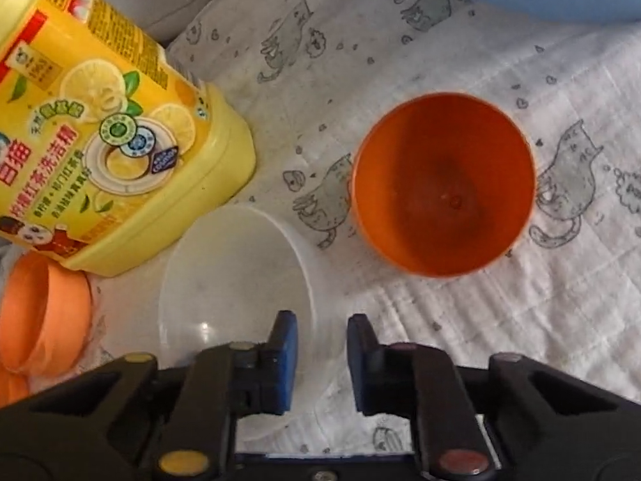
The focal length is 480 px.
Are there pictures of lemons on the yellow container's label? Yes, there are.
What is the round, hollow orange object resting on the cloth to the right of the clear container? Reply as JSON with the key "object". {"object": "cup"}
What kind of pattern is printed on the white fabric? The white fabric is printed with grey cartoon cats and small scattered shapes.
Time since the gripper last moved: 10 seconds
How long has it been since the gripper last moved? It has been 10 seconds since the gripper last moved.
Before I do anything, I need to know how wide the small orange bowl near (x=443, y=182) is. I'd put it at 2.6 in.
